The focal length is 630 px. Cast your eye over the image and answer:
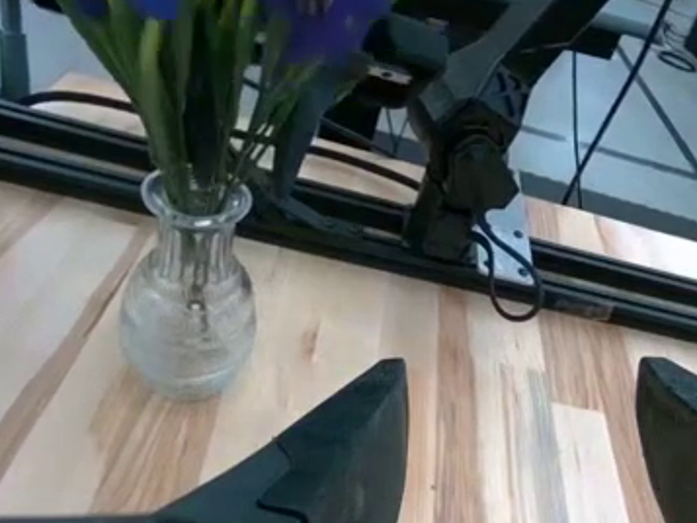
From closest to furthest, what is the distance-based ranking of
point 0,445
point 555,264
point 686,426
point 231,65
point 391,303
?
point 686,426 → point 231,65 → point 0,445 → point 391,303 → point 555,264

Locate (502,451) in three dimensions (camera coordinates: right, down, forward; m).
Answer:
(0.102, 0.126, 0.403)

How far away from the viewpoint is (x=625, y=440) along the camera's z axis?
1.403ft

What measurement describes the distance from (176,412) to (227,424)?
0.03m

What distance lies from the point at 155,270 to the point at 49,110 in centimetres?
30.1

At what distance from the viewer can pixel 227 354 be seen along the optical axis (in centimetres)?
38.0

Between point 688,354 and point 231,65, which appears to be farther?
point 688,354

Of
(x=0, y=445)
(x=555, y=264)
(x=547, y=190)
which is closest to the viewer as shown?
(x=0, y=445)

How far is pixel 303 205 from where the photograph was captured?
1.697ft

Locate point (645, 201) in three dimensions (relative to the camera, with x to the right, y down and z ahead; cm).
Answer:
(133.1, -27.2, 264.9)

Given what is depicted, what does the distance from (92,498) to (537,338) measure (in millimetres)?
326

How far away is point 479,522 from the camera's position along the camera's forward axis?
14.21 inches

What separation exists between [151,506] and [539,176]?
97.88 inches

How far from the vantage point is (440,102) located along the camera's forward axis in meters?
0.45

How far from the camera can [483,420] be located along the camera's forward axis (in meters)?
0.42

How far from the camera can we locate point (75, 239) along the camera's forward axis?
488mm

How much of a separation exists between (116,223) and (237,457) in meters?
0.22

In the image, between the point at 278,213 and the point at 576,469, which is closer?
the point at 576,469

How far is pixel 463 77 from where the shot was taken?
1.447 ft

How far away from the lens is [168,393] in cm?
38.8

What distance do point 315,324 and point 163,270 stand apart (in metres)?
0.14

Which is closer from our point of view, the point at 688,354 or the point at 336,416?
the point at 336,416

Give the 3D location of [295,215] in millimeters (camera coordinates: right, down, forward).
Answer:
(-38, -35, 506)
